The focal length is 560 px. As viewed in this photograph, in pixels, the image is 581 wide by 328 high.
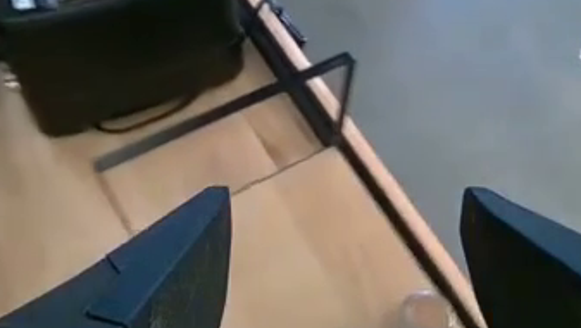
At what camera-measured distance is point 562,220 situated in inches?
55.96

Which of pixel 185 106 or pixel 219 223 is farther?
pixel 185 106

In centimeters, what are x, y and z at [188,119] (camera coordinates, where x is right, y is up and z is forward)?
(-10.8, 4.8, 59.5)

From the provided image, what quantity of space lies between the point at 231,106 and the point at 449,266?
0.274 meters

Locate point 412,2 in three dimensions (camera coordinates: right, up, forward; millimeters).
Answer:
(404, 532, 1795)

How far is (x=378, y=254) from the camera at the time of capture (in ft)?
1.585

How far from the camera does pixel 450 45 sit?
1702 millimetres

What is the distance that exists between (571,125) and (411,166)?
1.617 feet

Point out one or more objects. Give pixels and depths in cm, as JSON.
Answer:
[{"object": "single small jar", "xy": [423, 320], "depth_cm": 42.3}]

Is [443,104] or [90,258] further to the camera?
[443,104]

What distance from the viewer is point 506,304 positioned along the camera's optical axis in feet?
0.294

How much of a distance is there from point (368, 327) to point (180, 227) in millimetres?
395

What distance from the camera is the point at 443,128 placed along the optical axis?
155.0 cm

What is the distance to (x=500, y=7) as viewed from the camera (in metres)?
1.783

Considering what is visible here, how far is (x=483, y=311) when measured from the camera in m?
0.099

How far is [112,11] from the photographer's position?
0.472 m

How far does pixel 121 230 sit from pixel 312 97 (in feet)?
0.769

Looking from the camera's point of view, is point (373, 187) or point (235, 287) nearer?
point (235, 287)
